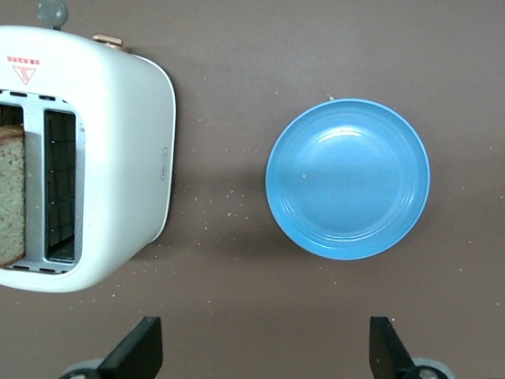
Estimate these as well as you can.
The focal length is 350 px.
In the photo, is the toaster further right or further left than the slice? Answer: Right.
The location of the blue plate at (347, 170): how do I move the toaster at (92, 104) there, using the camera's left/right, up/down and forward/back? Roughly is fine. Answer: Right by 23 cm, down by 4 cm, forward by 17 cm.
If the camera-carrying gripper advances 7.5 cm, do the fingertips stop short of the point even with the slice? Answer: Yes.
